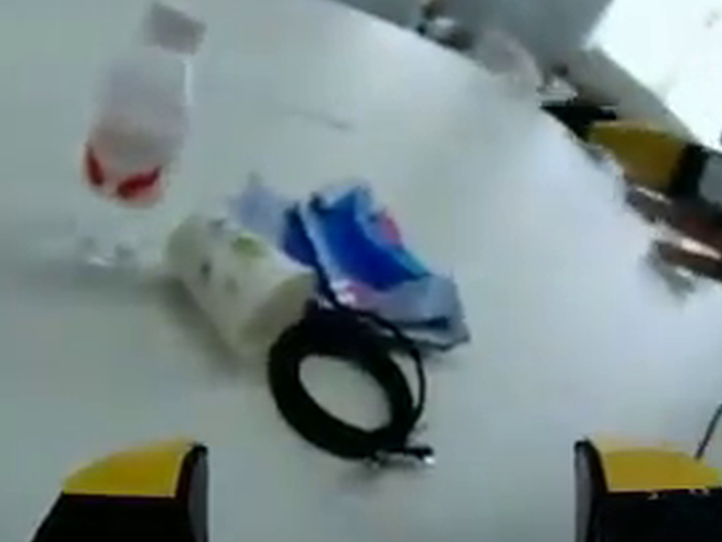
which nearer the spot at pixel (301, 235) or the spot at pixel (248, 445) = spot at pixel (248, 445)
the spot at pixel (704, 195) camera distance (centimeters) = 25.3
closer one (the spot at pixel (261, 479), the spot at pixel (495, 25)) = spot at pixel (261, 479)
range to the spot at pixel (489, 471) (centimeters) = 39.3
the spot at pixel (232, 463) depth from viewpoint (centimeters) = 29.9
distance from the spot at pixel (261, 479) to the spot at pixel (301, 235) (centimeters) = 21.9
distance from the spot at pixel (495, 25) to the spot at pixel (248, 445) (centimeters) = 241.2
